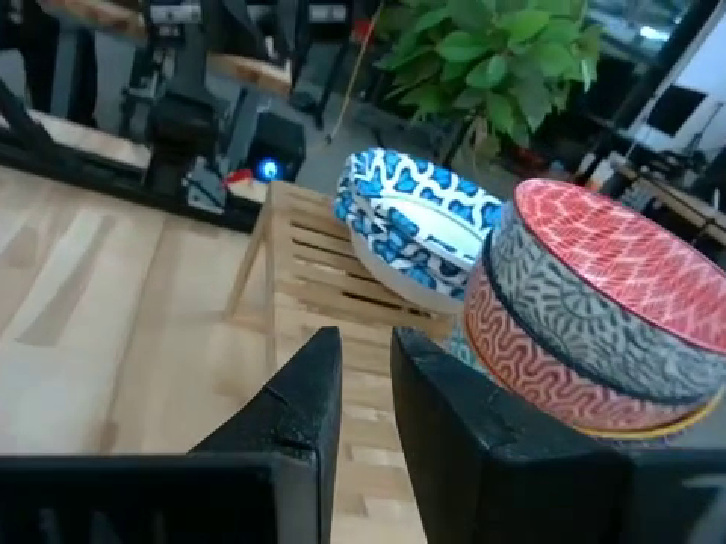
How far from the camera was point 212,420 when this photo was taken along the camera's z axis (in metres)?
0.421

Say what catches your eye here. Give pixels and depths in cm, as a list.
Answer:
- smaller bowls (605, 309): 18.5 cm

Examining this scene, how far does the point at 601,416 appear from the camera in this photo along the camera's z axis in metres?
0.209

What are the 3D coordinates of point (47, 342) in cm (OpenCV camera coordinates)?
(-27.6, 6.2, 40.8)

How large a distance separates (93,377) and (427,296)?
11.40 inches

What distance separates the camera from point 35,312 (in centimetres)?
42.7

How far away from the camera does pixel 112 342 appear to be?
0.440 meters

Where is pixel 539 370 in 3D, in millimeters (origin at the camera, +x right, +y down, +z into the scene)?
(73, 41, 211)

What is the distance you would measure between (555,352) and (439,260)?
133mm

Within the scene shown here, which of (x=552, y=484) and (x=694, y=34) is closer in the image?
(x=552, y=484)

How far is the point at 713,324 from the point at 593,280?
85mm

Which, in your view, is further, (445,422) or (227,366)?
(227,366)

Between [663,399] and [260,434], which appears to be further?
[663,399]

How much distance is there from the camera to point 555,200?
0.268 meters

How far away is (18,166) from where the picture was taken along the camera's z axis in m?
0.586

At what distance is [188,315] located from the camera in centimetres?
51.5

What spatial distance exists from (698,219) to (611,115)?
6.508 ft

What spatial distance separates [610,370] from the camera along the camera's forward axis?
196mm
